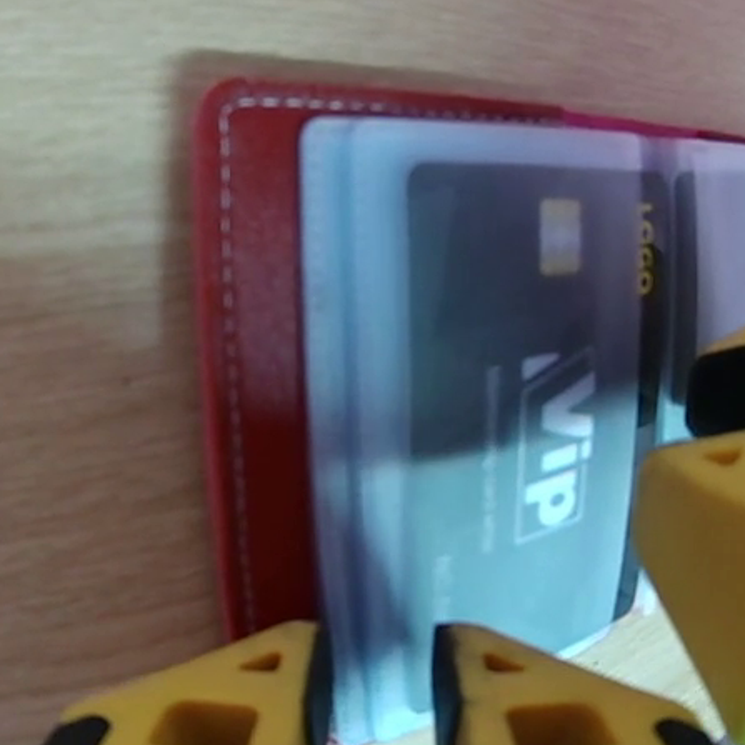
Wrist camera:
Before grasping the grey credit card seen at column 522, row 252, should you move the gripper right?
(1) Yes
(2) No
(1)
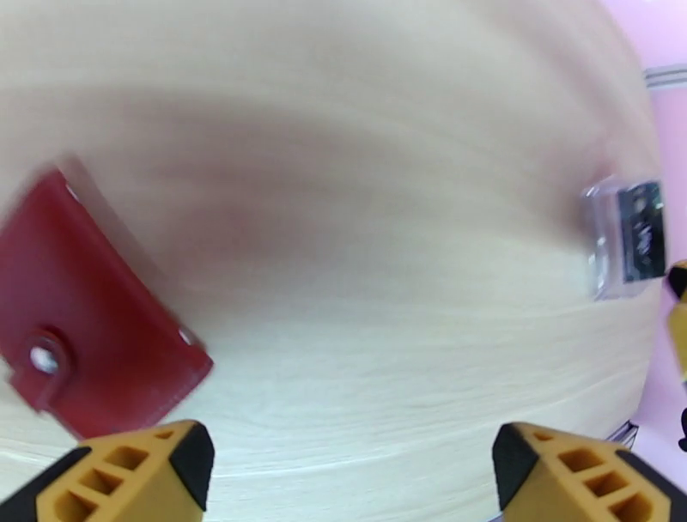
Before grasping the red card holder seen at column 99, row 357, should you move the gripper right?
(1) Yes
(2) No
(2)
